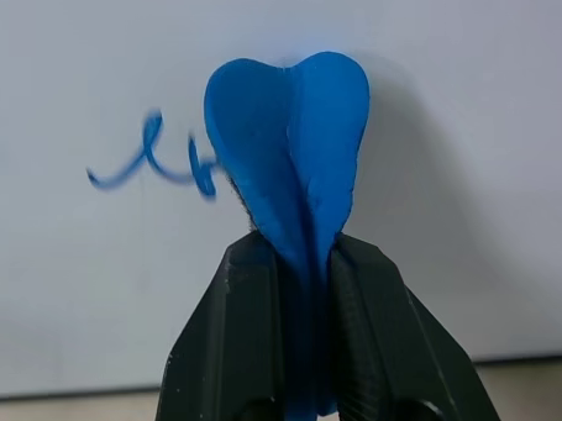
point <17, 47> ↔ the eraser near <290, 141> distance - 7 cm
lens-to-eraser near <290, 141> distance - 10 cm
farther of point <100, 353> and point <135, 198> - point <100, 353>
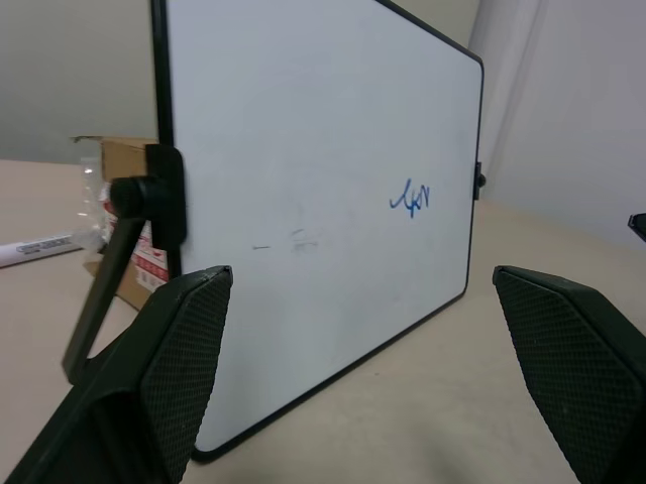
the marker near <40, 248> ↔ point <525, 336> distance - 34 cm
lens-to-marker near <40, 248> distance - 31 cm
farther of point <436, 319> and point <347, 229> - point <436, 319>
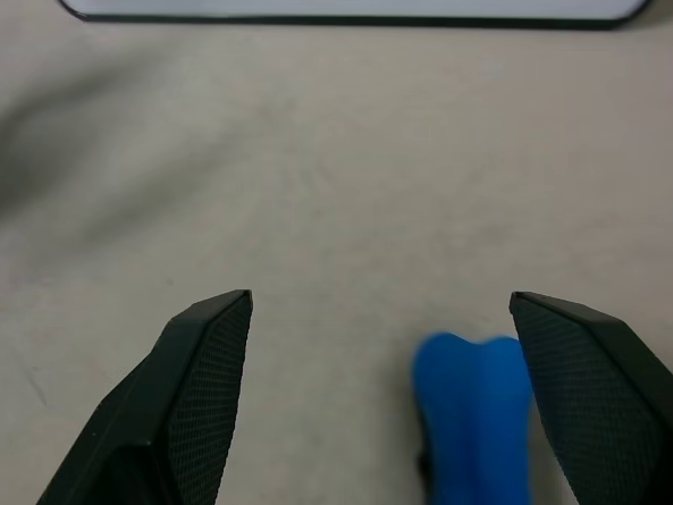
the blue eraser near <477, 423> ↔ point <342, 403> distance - 4 cm
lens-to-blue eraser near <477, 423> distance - 12 cm
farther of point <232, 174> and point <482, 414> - point <232, 174>
